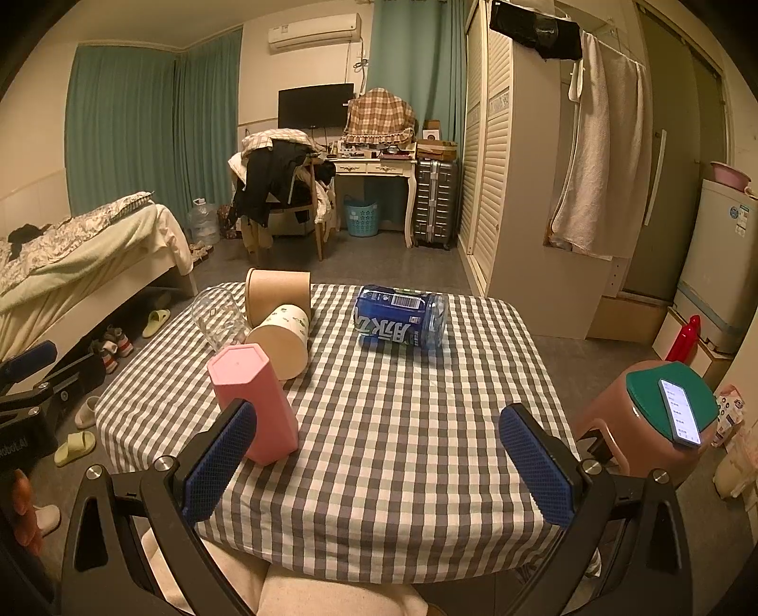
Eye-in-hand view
Operator: Verify: width of the blue can at <401, 316> > 0.03m? Return JSON.
Robot: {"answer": true}
Operator: Compute the depth of the table at <403, 449> in camera coordinates. In m, please. Return JSON.
Robot: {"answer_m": 0.243}
Operator: How long is the blue can at <401, 316> in reality in m? Return JSON.
Robot: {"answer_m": 0.112}
Operator: Calculate the distance from the blue can at <401, 316> to the table at <403, 449>. In m, please. Return JSON.
Robot: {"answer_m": 0.155}
